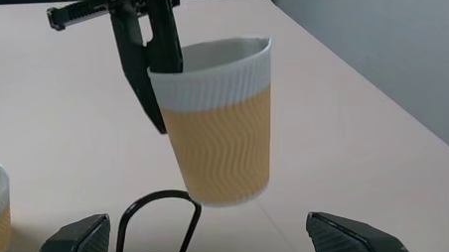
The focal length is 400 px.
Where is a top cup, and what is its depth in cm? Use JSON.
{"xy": [216, 103], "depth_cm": 20.6}
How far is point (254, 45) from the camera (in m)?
0.222
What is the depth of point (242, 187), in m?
0.244
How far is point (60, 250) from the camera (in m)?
0.077
